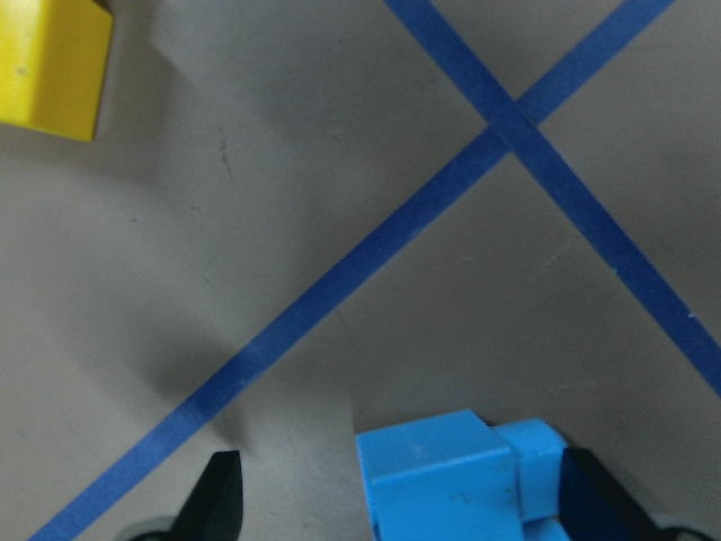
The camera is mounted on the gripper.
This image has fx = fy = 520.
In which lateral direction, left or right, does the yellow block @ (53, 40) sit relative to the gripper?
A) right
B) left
B
